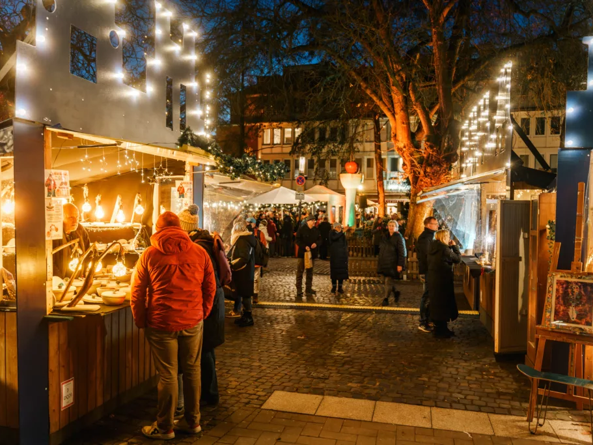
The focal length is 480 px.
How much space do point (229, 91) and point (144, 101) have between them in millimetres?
9685

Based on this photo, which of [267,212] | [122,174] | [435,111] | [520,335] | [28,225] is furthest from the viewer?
[267,212]

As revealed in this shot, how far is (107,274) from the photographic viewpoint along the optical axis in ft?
22.2

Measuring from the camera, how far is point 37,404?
399 cm

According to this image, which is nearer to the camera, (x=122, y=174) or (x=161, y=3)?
(x=161, y=3)

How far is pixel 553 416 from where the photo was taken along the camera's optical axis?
4.79 meters

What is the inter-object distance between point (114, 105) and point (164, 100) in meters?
1.09

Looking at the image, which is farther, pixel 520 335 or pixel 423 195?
pixel 423 195

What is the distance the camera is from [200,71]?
46.1ft

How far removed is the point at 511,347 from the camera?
6563mm

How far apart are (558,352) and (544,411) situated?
74 cm

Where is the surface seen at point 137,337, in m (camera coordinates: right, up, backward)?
(-1.75, -1.26, -5.25)

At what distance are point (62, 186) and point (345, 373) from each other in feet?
12.9

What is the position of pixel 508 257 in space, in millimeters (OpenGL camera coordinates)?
(2923, -475, -6513)

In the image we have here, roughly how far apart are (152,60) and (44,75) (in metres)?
1.91

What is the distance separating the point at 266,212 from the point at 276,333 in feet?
50.3

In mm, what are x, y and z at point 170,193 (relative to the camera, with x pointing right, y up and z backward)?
(-2122, 481, -8029)

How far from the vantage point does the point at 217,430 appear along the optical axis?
4424 millimetres

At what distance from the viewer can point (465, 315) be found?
9542 mm

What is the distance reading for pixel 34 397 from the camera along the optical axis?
3974 millimetres

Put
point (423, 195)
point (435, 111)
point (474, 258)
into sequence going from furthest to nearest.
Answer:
point (435, 111)
point (423, 195)
point (474, 258)

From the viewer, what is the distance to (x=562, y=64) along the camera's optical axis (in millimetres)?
14743

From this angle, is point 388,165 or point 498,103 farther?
point 388,165
